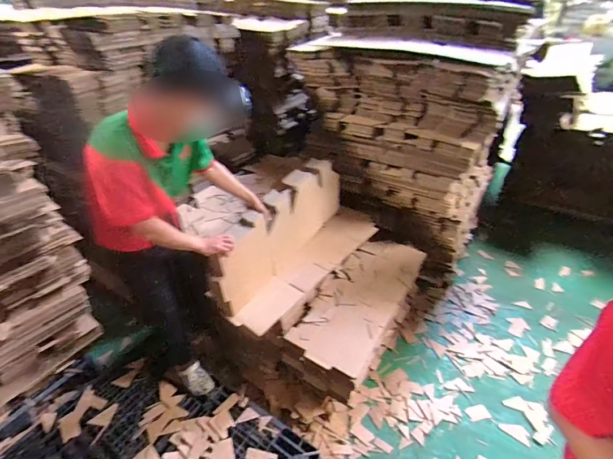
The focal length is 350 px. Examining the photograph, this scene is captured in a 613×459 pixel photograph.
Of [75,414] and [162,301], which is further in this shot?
[162,301]

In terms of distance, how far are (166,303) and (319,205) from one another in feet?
3.142

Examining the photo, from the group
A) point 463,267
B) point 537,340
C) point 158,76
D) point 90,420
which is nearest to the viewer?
point 90,420

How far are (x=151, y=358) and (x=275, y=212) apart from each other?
0.985 metres

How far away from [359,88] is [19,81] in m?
1.781

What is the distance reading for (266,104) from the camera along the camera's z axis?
2451mm

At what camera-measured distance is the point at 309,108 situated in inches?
90.40

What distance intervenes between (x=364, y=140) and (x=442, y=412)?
147.4cm

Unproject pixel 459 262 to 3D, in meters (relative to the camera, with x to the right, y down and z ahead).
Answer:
(0.996, 0.217, 2.373)

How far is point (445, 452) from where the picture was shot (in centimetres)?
154.6

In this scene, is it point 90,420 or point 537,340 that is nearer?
point 90,420

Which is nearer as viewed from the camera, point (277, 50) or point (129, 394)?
point (129, 394)

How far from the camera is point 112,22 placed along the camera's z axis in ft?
4.810

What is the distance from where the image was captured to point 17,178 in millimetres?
1357

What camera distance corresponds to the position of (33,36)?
5.603 ft

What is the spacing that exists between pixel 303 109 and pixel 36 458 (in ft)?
7.347

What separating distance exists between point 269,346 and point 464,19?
180.5cm

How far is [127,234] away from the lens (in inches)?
47.64

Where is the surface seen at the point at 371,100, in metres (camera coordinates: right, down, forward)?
(0.349, -0.705, 1.959)

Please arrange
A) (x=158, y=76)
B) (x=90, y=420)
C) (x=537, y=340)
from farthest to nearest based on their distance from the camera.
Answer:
(x=537, y=340) → (x=158, y=76) → (x=90, y=420)

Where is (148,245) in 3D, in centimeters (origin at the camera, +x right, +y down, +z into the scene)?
(-56.1, 5.5, 122.8)

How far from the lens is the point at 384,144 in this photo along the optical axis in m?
2.025

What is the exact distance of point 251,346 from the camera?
1687 millimetres
